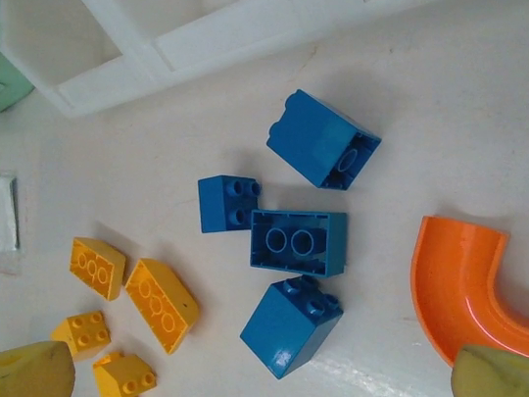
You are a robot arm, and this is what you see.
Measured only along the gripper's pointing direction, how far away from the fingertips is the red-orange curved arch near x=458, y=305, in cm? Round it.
roughly 6 centimeters
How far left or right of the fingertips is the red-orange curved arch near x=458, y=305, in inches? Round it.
right 3 inches
